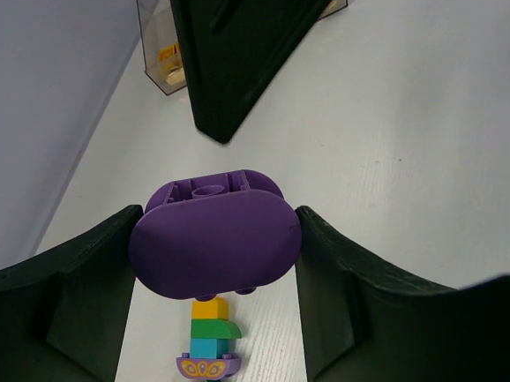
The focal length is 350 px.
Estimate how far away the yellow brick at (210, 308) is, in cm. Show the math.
Physical size ≈ 3.9 cm
Opposite edges: (192, 308), (228, 308)
Size in the image = 228 - 192 = 36 px
Depth = focal length × physical size / size in the image = 350 × 3.9 / 36 = 37.9 cm
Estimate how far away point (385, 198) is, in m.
0.38
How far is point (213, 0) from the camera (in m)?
0.10
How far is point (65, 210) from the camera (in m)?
0.56
